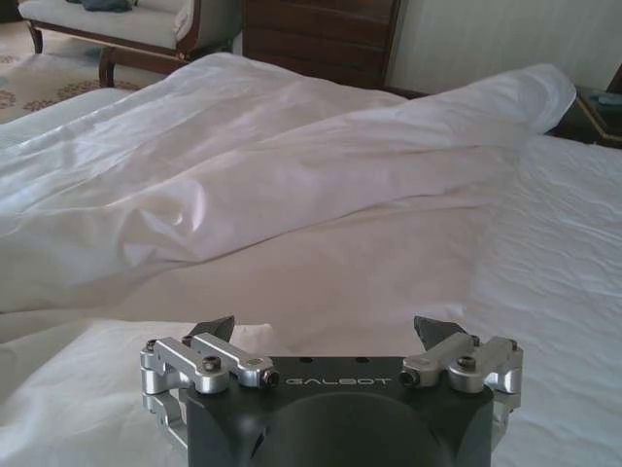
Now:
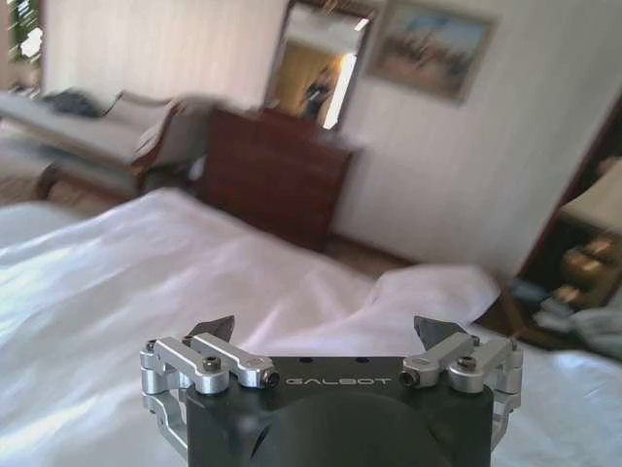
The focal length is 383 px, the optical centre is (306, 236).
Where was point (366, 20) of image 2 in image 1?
out of view
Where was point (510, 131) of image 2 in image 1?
out of view
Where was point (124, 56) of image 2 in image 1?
out of view
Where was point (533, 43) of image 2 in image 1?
out of view
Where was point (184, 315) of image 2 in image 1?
[264, 139]
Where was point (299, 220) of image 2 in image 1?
[352, 78]
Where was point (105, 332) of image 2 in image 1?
[201, 156]
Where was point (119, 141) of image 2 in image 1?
[156, 28]
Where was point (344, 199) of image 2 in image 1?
[396, 49]
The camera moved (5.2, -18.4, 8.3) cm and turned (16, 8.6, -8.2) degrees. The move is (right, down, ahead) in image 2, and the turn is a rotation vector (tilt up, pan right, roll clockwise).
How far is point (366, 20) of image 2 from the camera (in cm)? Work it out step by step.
Match in image 1: out of view, so can't triangulate
Depth ~ 271.7 cm
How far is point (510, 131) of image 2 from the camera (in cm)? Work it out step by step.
Match in image 1: out of view, so can't triangulate
Depth ~ 270.3 cm
